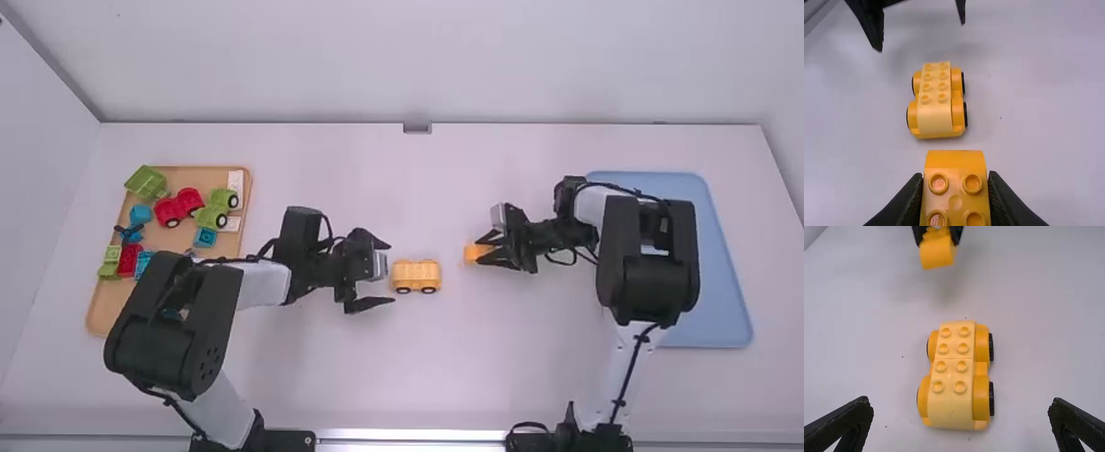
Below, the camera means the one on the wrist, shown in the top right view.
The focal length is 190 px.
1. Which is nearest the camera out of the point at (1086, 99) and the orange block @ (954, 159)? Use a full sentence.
Of the point at (1086, 99) and the orange block @ (954, 159), the lower depth value goes to the orange block @ (954, 159).
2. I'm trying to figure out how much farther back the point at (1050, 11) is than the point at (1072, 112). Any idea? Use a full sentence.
The depth offset of the point at (1050, 11) relative to the point at (1072, 112) is 139 mm.
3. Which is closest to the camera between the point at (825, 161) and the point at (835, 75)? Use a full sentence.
Of the point at (835, 75) and the point at (825, 161), the one nearer the lens is the point at (825, 161).
